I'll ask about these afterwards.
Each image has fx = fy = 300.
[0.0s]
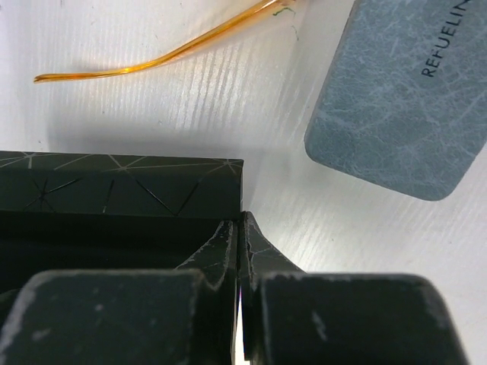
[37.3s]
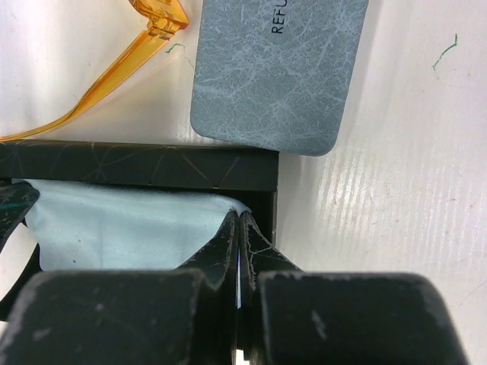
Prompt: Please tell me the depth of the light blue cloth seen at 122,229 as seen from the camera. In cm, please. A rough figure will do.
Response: 18 cm.

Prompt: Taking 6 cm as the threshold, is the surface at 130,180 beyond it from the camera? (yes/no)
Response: Yes.

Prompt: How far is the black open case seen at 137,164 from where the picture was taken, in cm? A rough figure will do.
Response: 15 cm.

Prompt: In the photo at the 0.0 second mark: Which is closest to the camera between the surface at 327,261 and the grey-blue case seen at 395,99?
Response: The grey-blue case seen at 395,99.

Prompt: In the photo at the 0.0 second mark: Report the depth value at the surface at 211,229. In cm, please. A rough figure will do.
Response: 14 cm.

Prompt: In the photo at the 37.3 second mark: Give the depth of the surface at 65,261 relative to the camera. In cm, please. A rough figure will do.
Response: 19 cm.

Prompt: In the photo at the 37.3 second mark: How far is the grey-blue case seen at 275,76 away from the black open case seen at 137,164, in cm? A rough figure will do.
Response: 8 cm.

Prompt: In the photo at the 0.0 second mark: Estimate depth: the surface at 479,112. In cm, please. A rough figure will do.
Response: 11 cm.

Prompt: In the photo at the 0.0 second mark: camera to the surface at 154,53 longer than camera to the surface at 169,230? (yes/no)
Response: Yes.

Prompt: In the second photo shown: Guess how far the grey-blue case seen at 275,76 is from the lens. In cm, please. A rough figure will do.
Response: 12 cm.

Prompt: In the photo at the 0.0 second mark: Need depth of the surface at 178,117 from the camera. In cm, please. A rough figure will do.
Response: 17 cm.

